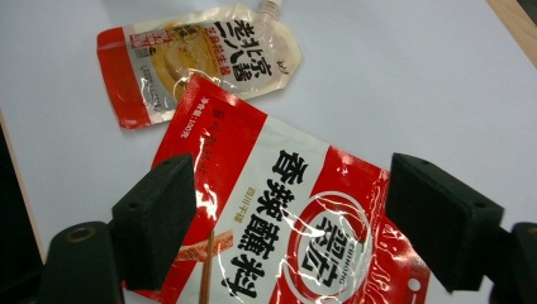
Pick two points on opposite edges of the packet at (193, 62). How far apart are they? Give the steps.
Real size ≈ 16.1 cm
Edge pixels: (105, 82), (294, 40)
Size in pixels = √((294 - 105)² + (82 - 40)²) = 194 px
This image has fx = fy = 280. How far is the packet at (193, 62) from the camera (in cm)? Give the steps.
Depth = focal length × real size / size in pixels = 280 × 16.1 / 194 = 23.2 cm
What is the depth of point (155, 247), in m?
0.069
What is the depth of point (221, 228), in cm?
18.7
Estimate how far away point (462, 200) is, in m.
0.067
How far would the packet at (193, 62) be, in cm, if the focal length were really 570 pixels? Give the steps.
Depth = focal length × real size / size in pixels = 570 × 16.1 / 194 = 47.3 cm
